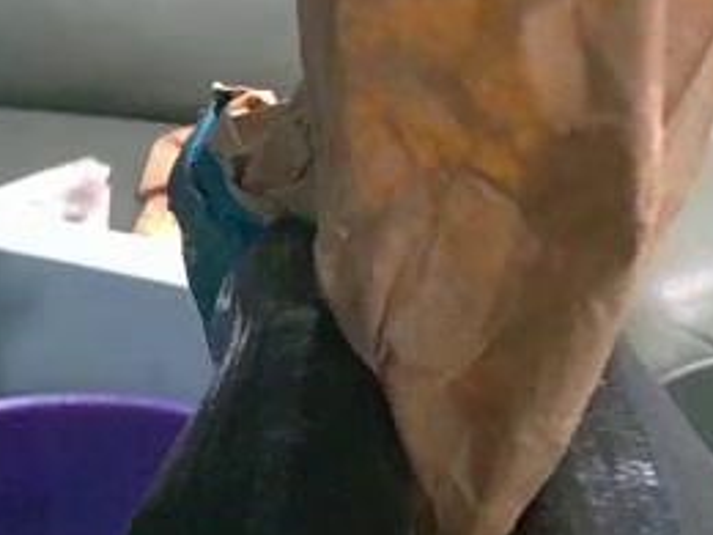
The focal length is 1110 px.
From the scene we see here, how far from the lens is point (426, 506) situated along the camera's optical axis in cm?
6.2

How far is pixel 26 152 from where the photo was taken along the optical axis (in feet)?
2.978

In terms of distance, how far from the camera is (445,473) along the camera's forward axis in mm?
62

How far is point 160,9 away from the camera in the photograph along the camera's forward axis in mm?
986

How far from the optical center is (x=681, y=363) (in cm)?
71.2

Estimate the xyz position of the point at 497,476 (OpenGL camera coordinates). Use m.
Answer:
(0.007, -0.011, -0.061)

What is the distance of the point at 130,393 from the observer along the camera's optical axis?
48.3 cm

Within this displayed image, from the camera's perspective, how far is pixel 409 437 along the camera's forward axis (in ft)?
0.203

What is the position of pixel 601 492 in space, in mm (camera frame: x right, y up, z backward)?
(13, -12, -60)

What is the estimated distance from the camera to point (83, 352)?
18.72 inches

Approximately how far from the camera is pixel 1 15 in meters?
0.954
